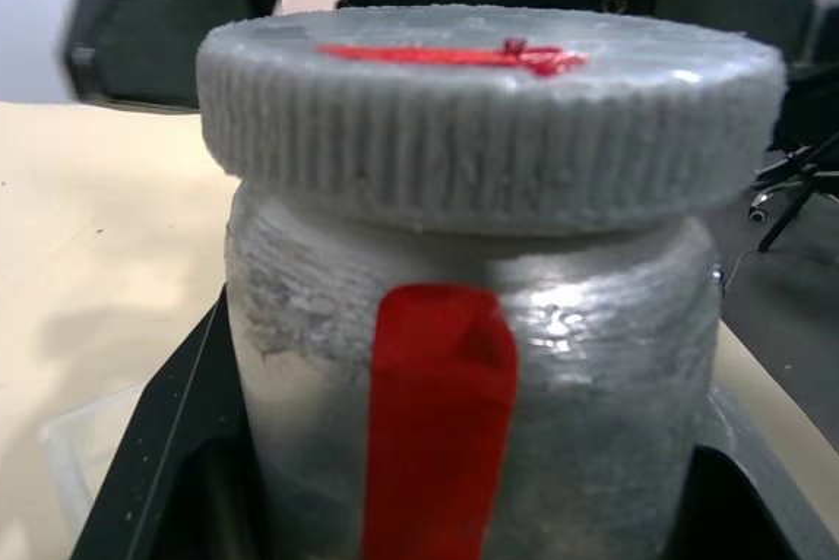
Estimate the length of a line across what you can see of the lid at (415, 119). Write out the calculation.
Physical size ≈ 5.9 cm
Edge pixels: (200, 113), (772, 130)
Apparent size = √((772 - 200)² + (130 - 113)²) = 572 px
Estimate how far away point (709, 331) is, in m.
0.062
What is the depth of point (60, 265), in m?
0.397
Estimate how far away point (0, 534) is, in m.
0.215
